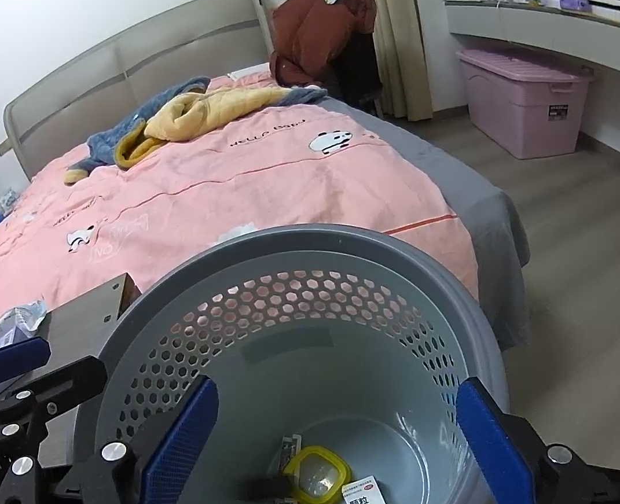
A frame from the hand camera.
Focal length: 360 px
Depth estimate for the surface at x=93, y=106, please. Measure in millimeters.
1821 millimeters
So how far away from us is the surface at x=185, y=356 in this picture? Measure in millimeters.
281 millimeters
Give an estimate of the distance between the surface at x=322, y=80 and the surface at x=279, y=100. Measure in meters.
0.474 meters
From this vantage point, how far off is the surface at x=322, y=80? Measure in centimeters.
144.1 centimeters
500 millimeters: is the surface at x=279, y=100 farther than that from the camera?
yes
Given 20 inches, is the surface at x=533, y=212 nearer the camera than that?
no
